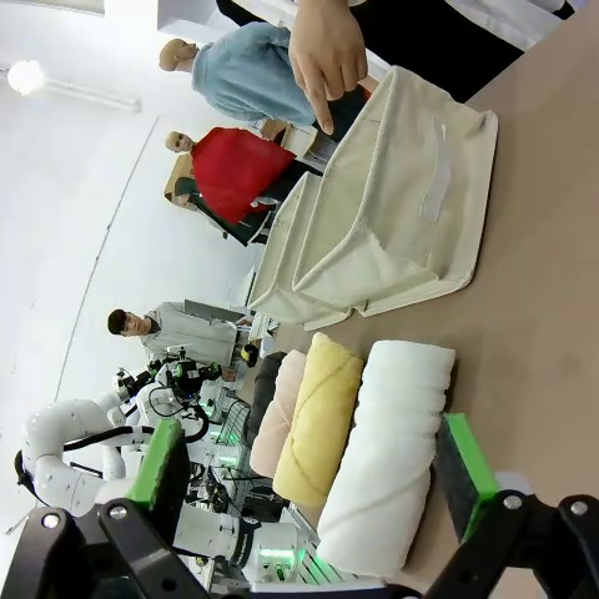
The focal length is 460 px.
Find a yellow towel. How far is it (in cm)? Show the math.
Position in the image: (313, 448)
Edge pixels: (298, 503), (341, 345)
Span in pixels = √((341 - 298)² + (503 - 345)²) = 164 px
Real span ≈ 21.7 cm
Distance from the camera = focal length · real span / span in pixels = 460 · 21.7 / 164 = 60.9 cm
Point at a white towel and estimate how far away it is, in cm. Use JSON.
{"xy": [372, 514], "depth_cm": 35.4}
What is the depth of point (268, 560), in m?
0.936
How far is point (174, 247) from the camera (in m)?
4.867
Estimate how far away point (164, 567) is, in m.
0.073
